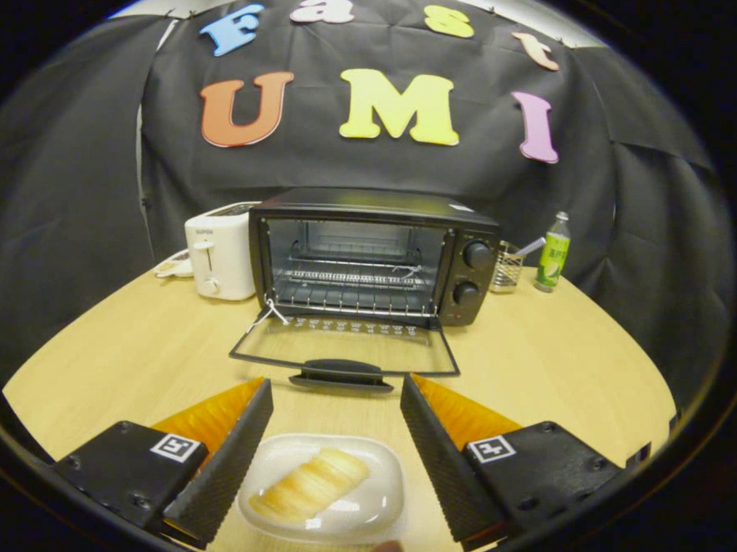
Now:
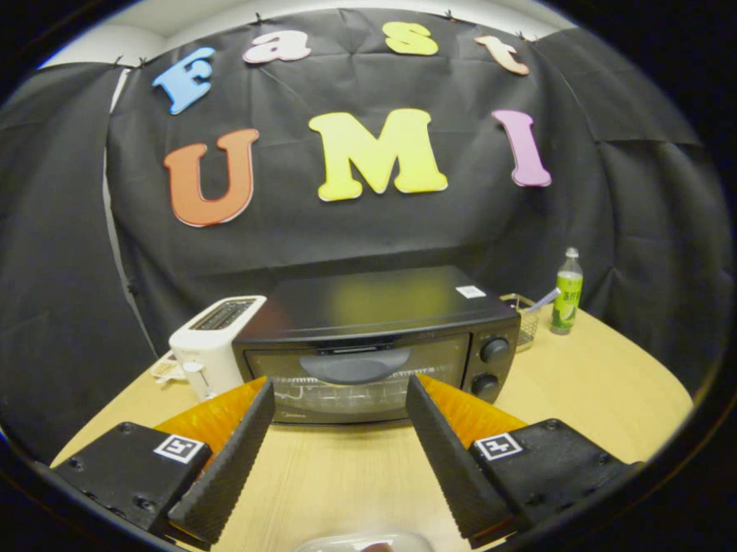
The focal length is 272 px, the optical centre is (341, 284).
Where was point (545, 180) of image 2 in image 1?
[552, 158]
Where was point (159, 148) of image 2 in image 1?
[198, 82]
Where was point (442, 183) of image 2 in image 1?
[453, 140]
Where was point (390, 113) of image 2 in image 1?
[417, 76]
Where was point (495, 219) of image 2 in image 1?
[497, 180]
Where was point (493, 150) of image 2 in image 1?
[507, 123]
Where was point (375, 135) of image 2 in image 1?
[400, 91]
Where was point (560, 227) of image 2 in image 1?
[560, 204]
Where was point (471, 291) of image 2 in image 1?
[461, 208]
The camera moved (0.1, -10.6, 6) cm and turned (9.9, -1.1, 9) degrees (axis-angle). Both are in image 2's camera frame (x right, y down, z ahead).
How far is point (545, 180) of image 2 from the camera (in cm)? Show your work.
Same point in image 1: (552, 158)
Lens distortion: too large to triangulate
Depth by eye ≈ 60.4 cm
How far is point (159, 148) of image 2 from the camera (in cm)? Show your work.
Same point in image 1: (198, 82)
Lens distortion: too large to triangulate
Depth by eye ≈ 67.1 cm
